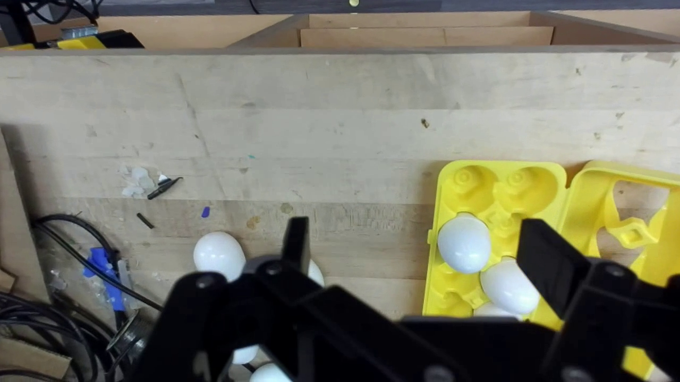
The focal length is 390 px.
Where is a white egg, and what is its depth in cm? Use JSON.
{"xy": [464, 237], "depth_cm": 32.5}
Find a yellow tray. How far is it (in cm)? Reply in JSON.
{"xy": [508, 191], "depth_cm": 35.2}
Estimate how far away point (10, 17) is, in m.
0.532
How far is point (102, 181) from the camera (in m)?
0.383
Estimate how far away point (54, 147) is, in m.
0.370
